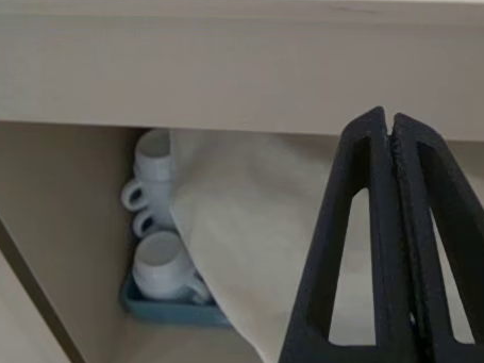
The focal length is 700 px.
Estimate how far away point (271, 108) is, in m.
0.429
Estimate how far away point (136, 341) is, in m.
0.779
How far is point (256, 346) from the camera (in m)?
0.699
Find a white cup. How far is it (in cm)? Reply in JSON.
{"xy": [165, 269], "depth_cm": 76.1}
